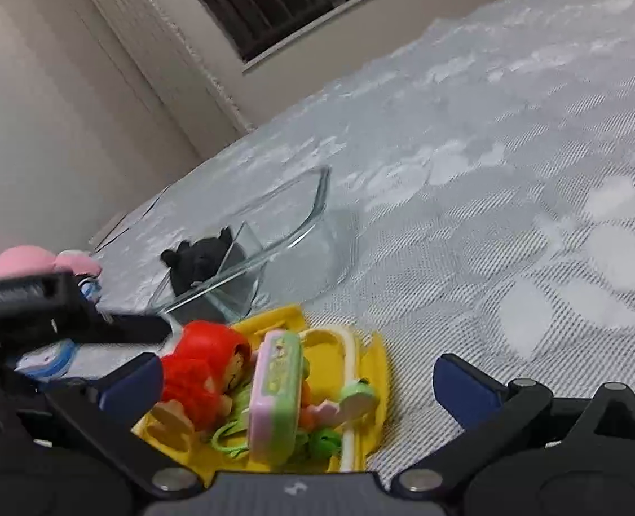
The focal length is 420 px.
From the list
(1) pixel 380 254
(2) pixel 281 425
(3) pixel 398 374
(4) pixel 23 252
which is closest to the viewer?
(2) pixel 281 425

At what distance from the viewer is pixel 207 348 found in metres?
0.243

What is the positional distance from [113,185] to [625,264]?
6.142ft

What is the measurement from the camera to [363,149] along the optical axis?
1.823 ft

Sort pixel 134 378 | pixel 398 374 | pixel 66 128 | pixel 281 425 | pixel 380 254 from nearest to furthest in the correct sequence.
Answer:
pixel 134 378, pixel 281 425, pixel 398 374, pixel 380 254, pixel 66 128

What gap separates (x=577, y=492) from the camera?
0.154 ft

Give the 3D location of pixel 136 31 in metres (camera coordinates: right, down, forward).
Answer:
(-1.014, -1.291, 1.977)

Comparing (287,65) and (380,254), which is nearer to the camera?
(380,254)

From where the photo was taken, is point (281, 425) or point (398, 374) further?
point (398, 374)

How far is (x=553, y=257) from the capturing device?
209mm

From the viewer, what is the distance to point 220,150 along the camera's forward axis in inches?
90.21

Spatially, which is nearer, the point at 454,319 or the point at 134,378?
the point at 134,378

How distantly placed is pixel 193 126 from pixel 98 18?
91.0cm

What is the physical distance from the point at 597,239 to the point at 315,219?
0.621ft

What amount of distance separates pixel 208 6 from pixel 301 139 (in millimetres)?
1753

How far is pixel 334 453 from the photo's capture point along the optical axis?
180 millimetres

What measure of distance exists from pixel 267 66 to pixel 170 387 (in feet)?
7.304

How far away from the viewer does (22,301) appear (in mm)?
141

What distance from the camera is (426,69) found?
74.5cm

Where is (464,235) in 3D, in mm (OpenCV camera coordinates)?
(102, -16, 278)

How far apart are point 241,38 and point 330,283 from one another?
2.210 metres

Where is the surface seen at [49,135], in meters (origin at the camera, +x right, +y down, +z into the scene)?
(-1.096, -0.508, 1.420)

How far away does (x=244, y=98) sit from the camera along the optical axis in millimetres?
2227
